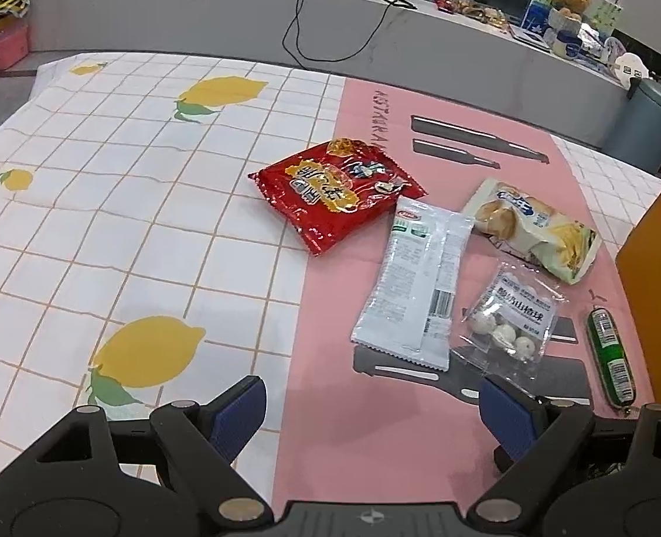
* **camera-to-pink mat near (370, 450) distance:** 8.8 inches.
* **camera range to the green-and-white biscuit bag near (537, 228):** 13.1 inches.
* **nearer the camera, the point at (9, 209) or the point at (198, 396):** The point at (198, 396).
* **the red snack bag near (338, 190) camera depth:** 12.9 inches.
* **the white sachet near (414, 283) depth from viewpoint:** 11.5 inches.
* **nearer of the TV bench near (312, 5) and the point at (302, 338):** The point at (302, 338).
